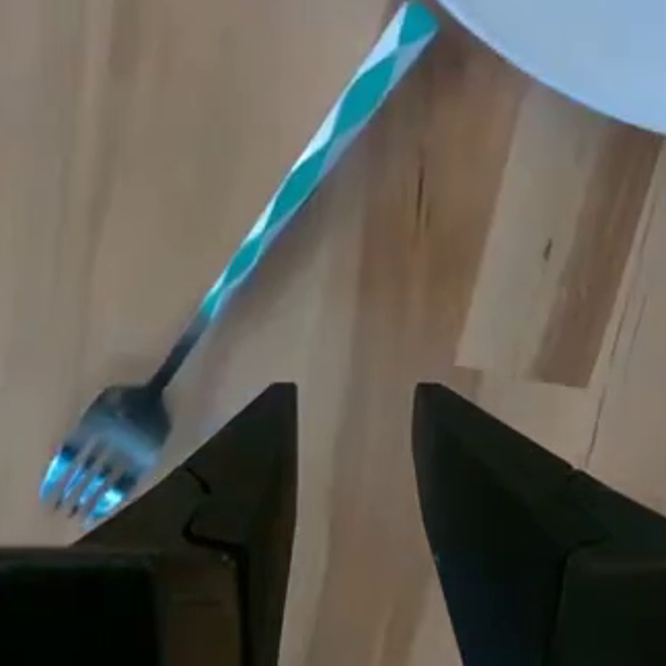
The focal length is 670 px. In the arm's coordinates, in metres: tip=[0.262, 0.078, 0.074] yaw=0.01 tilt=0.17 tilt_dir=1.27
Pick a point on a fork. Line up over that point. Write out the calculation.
Fork: pixel (241, 276)
Spot straight below the gripper: (326, 310)
Gap right in the image ~ -0.025 m
Gap up in the image ~ 0.011 m
Image right, in the arm's axes = (cos(yaw), sin(yaw)) = (cos(0.01), sin(0.01)) = (1.000, 0.010)
Image up, in the arm's axes = (-sin(yaw), cos(yaw)) = (-0.010, 1.000)
Move = gap right * image right + gap up * image up = -0.025 * (1.000, 0.010) + 0.011 * (-0.010, 1.000) = (-0.025, 0.011) m
Target = tip + move = (0.262, 0.078) + (-0.025, 0.011) = (0.237, 0.089) m
Length of the move = sqrt((-0.025)**2 + 0.011**2) = 0.027 m
Already lined up (within 0.02 m)? 0.027 >= 0.02, so no
